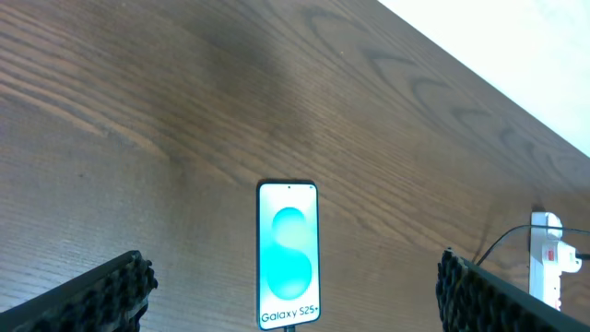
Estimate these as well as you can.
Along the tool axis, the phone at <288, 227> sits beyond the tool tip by 8.0 inches.
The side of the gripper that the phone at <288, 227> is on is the left.
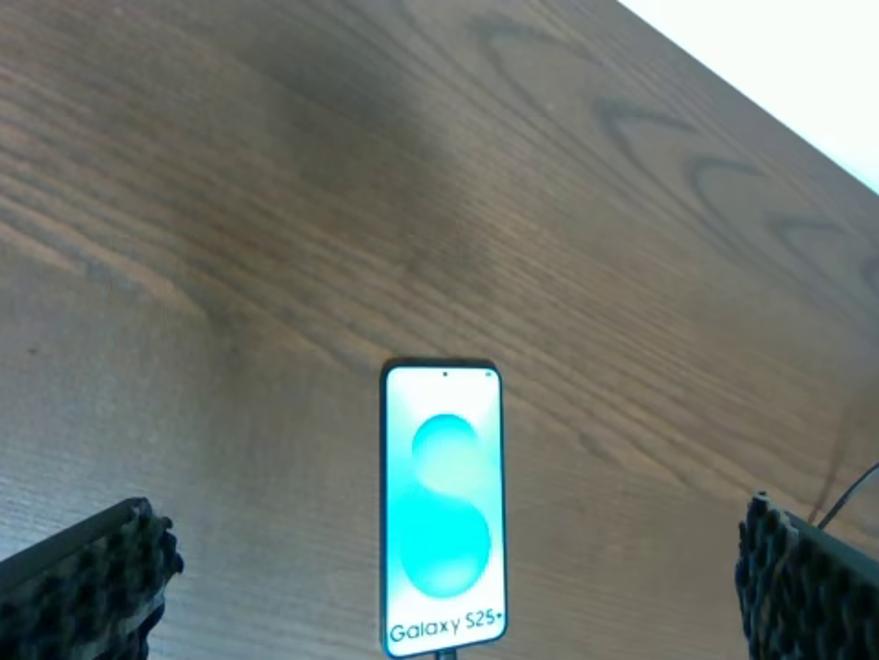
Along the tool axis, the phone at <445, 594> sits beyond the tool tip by 6.3 inches.
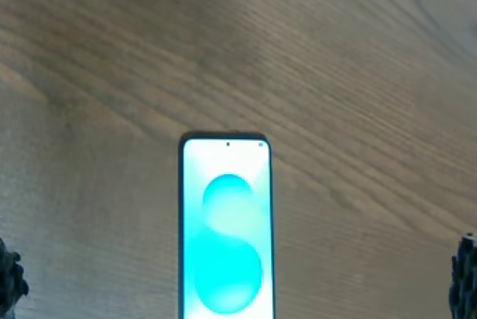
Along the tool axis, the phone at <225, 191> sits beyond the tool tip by 8.3 inches.
